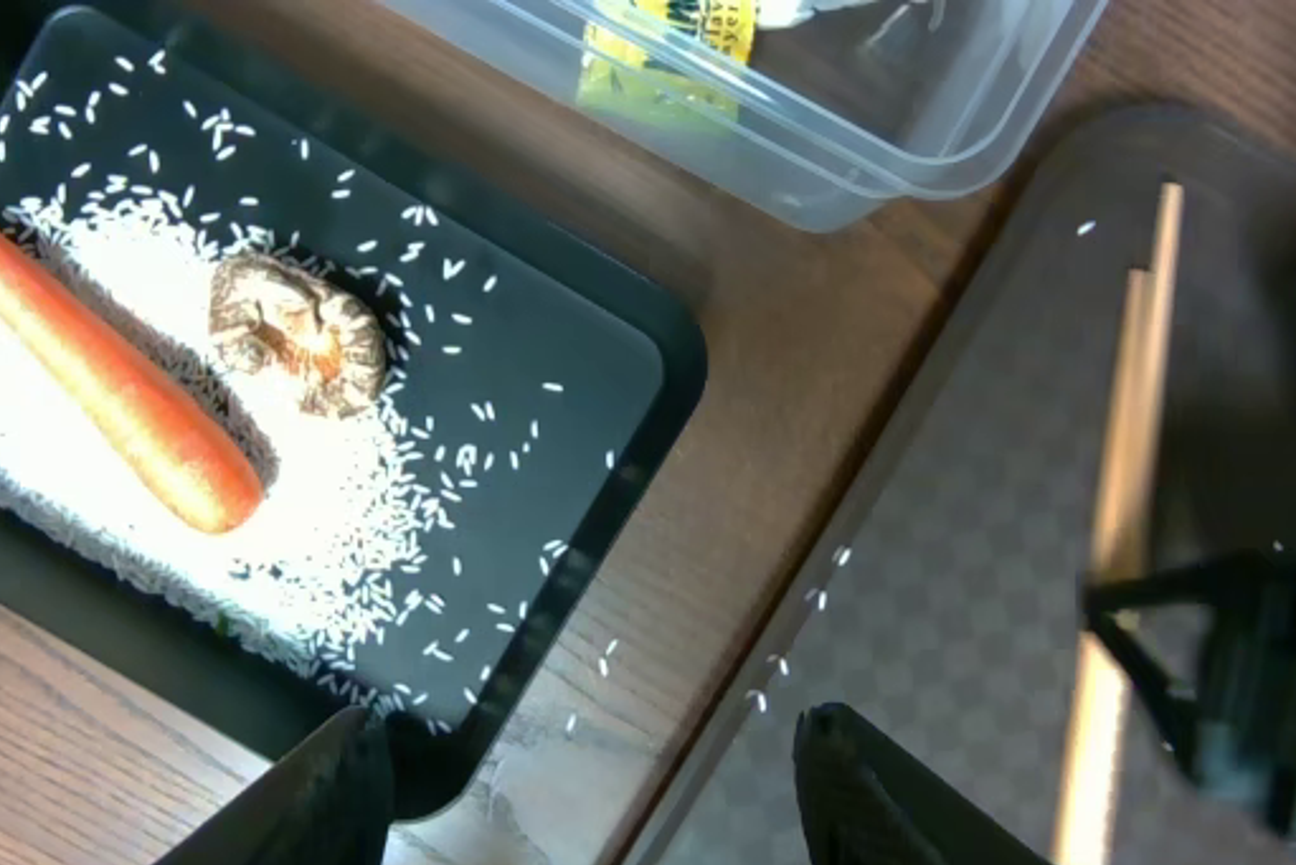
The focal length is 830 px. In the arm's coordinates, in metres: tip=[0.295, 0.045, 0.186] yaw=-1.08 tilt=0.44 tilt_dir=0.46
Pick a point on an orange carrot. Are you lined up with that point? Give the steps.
Orange carrot: pixel (173, 445)
Going straight down, the gripper lands at: (582, 544)
Gap right in the picture ≈ -0.131 m
Gap up in the picture ≈ 0.034 m
Picture right, in the arm's axes = (cos(yaw), sin(yaw)) = (cos(-1.08), sin(-1.08)) = (0.471, -0.882)
Picture up, in the arm's axes = (-sin(yaw), cos(yaw)) = (0.882, 0.471)
Move = gap right · picture right + gap up · picture up = -0.131 · (0.471, -0.882) + 0.034 · (0.882, 0.471) = (-0.032, 0.132) m
Goal = tip + move = (0.295, 0.045) + (-0.032, 0.132) = (0.263, 0.177) m
Distance to move = √((-0.032)² + 0.132²) = 0.136 m
Lined up (within 0.02 m)? 0.136 ≥ 0.02, so no
